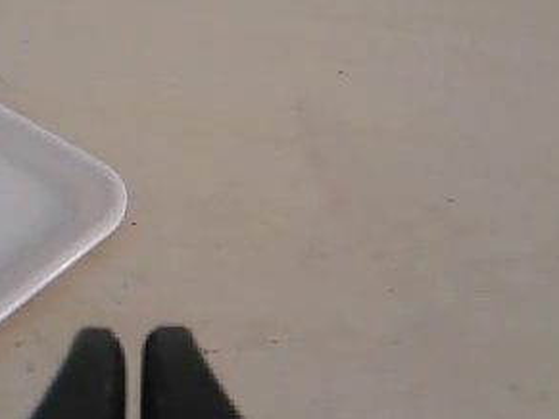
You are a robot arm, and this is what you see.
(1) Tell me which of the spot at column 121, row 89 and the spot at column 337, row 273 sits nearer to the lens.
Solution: the spot at column 337, row 273
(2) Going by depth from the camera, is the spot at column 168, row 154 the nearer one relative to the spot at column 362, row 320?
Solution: no
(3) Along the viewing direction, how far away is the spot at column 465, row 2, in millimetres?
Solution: ~634 millimetres
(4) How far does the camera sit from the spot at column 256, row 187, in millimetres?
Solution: ~436 millimetres
